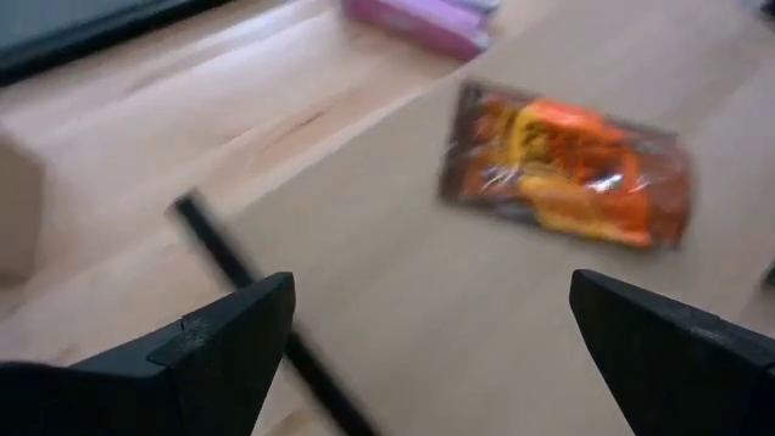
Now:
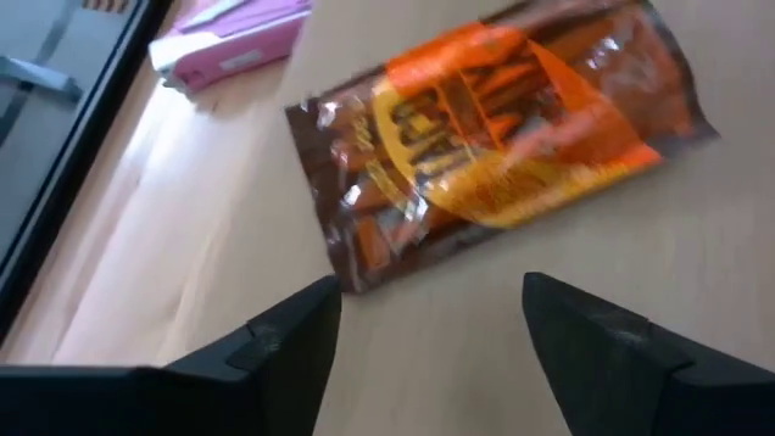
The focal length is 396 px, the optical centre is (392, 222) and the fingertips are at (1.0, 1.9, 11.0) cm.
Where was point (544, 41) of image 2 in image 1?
[632, 151]
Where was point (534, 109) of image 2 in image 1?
[606, 177]
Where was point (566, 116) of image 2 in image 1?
[618, 193]
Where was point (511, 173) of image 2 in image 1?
[573, 201]
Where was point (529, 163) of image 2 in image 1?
[585, 202]
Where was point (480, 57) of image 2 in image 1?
[594, 134]
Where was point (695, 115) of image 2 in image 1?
[678, 236]
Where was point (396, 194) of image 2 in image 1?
[503, 165]
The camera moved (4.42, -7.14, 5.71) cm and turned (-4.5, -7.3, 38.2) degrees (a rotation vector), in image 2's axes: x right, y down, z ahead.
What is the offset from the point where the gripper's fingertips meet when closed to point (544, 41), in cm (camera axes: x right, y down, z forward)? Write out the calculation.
Match in image 1: (632, 151)
Lens distortion: small
Corrected for the turn = (632, 151) rotated by (4.5, 7.3, -38.2) degrees = (592, -54)
Disparity in y = -54 - 41 = -95 px
Pixels from centre = -54 - 222 = -276 px
Depth = (focal length × move down - pixels from centre × move ahead) / disparity = (396 × (-7.14) - (-276) × 5.71) / (-95) = (-2827.44 - (-1575.96)) / (-95) = -1251.48 / (-95) = 13.2 cm
Right of the camera = (x - centre x) × depth / focal length = (544 - 392) × 13.2 / 396 = 5.1 cm
Down from the camera = (y - centre y) × depth / focal length = (41 - 222) × 13.2 / 396 = -6.0 cm
Offset = (right, down, depth) - fingertips = (5.1, -6.0, 13.2) - (1.0, 1.9, 11.0) = (4.1, -7.9, 2.2) cm
Would the fingertips close on that exact spot? no
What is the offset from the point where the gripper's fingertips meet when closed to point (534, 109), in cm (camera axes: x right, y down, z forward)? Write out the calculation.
Match in image 1: (606, 177)
Lens distortion: small
Corrected for the turn = (606, 177) rotated by (4.5, 7.3, -38.2) degrees = (585, -10)
Disparity in y = -10 - 109 = -119 px
Pixels from centre = -10 - 222 = -232 px
Depth = (focal length × move down - pixels from centre × move ahead) / disparity = (396 × (-7.14) - (-232) × 5.71) / (-119) = (-2827.44 - (-1324.72)) / (-119) = -1502.72 / (-119) = 12.6 cm
Right of the camera = (x - centre x) × depth / focal length = (534 - 392) × 12.6 / 396 = 4.5 cm
Down from the camera = (y - centre y) × depth / focal length = (109 - 222) × 12.6 / 396 = -3.6 cm
Offset = (right, down, depth) - fingertips = (4.5, -3.6, 12.6) - (1.0, 1.9, 11.0) = (3.5, -5.5, 1.6) cm
Would the fingertips close on that exact spot? no
